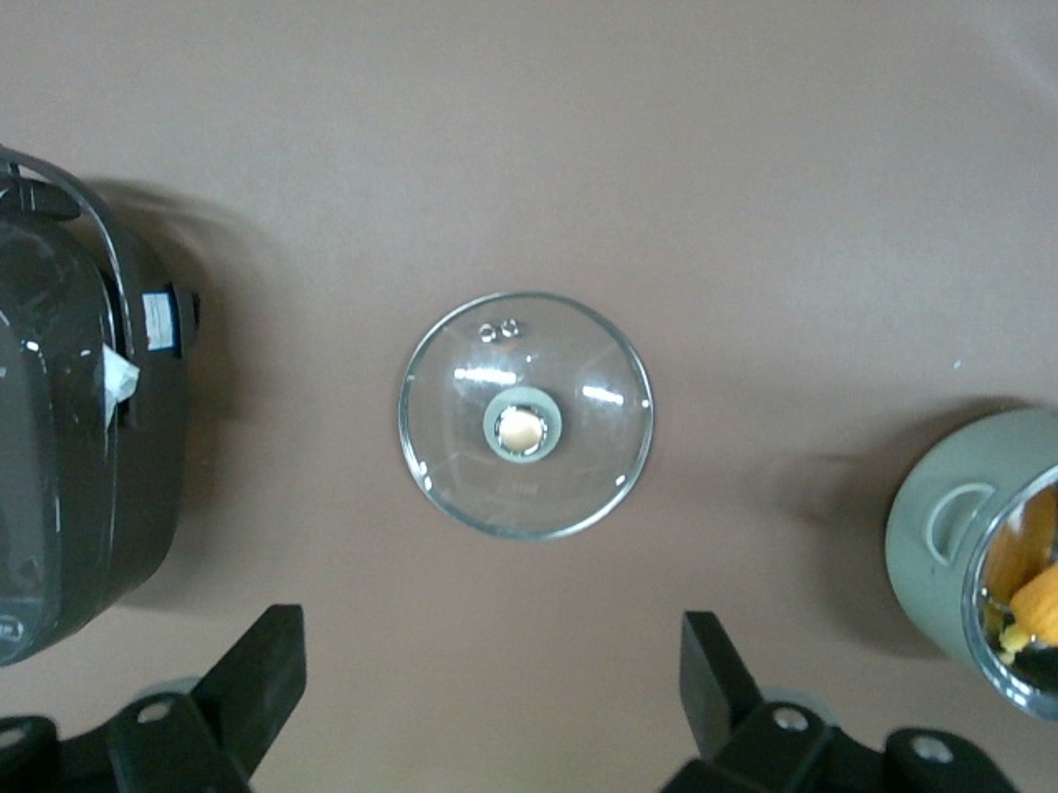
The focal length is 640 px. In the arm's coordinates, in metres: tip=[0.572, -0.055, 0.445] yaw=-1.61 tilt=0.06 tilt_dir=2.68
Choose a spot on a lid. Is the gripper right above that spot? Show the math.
Lid: pixel (526, 403)
Where the gripper would land: (533, 411)
Error right in the image: about -0.006 m
Error up in the image: about 0.006 m
Image right, in the arm's axes = (cos(yaw), sin(yaw)) = (cos(-1.61), sin(-1.61)) = (-0.039, -0.999)
Image up, in the arm's axes = (-sin(yaw), cos(yaw)) = (0.999, -0.039)
Move = error right * image right + error up * image up = -0.006 * (-0.039, -0.999) + 0.006 * (0.999, -0.039) = (0.006, 0.006) m
New position = tip + move = (0.572, -0.055) + (0.006, 0.006) = (0.578, -0.049) m
Length of the move = sqrt(0.006^2 + 0.006^2) = 0.008 m
Lined up (within 0.02 m)? 0.008 < 0.02, so yes
